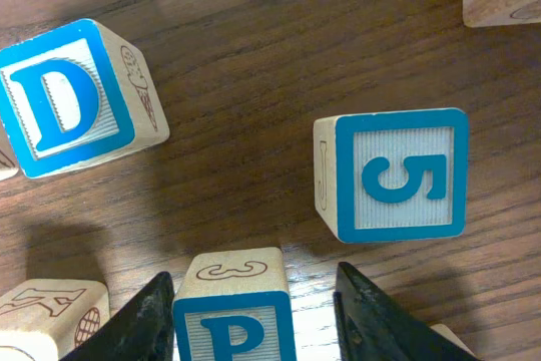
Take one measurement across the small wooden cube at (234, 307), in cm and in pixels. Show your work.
Actual size ≈ 2.9 cm
Endpoints: (173, 313), (290, 303)
Size in pixels = √((290 - 173)² + (313 - 303)²) = 117 px
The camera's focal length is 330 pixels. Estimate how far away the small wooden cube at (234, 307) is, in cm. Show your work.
Depth = focal length · actual size / size in pixels = 330 · 2.9 / 117 = 8.2 cm
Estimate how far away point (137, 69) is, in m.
0.092
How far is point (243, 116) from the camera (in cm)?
10.4
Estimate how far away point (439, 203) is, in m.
0.075
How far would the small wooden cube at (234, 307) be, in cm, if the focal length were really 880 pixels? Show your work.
Depth = focal length · actual size / size in pixels = 880 · 2.9 / 117 = 21.8 cm
